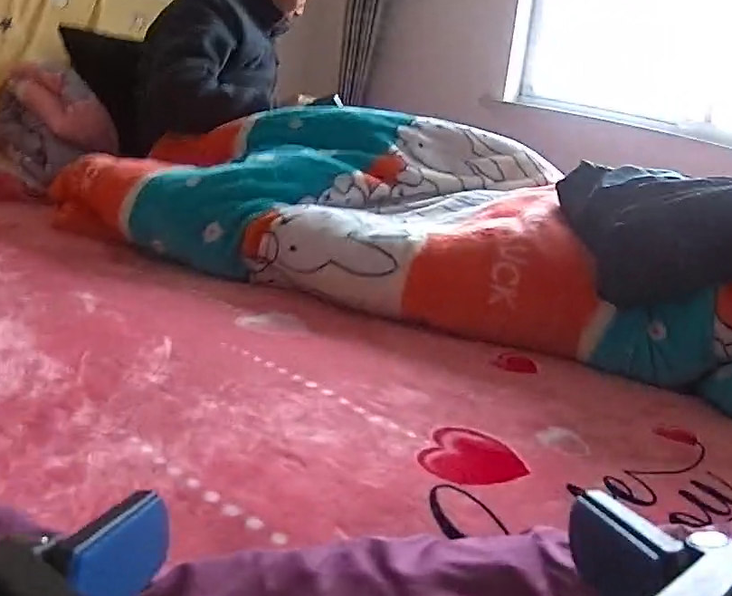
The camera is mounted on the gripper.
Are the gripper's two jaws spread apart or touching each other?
The two jaws are spread apart.
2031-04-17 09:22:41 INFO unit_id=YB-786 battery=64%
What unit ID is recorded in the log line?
The unit ID recorded is YB-786.
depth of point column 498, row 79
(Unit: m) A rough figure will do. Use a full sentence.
Point column 498, row 79 lies at roughly 2.1 meters from the camera.
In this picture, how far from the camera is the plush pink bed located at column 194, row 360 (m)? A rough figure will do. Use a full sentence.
The estimated depth of the plush pink bed located at column 194, row 360 from the camera is 0.6 meters.
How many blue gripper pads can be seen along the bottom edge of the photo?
Two blue pads.
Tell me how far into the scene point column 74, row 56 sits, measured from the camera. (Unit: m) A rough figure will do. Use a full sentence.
From where the picture was taken, point column 74, row 56 is about 1.4 meters away.
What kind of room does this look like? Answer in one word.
Bedroom
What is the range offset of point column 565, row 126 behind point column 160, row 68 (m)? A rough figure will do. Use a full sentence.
The distance from the camera to point column 565, row 126 minus the distance to point column 160, row 68 comes out to 0.8 meters.
